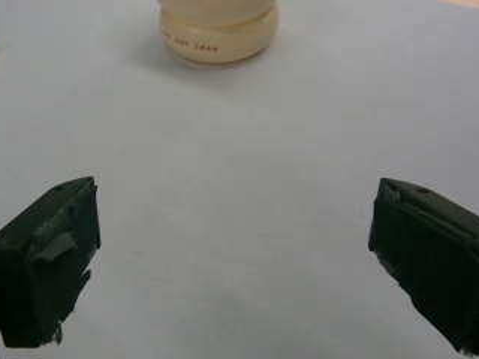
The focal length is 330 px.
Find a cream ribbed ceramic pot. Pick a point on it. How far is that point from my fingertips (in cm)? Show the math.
Where the fingertips would meet: at (228, 198), depth ~ 11.2 cm
Cream ribbed ceramic pot: at (217, 32), depth ~ 24.3 cm
Forward = object depth - fingertip depth = 24.3 - 11.2 = 13.1 cm
Right of the fingertips ~ 0.2 cm
Down from the fingertips ~ -11.7 cm
Straight-line distance = sqrt(forward**2 + right**2 + down**2) = sqrt(13.1**2 + 0.2**2 + (-11.7)**2) = 17.6 cm
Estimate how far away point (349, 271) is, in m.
0.165
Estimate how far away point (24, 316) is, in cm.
6.4
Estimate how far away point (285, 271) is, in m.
0.167
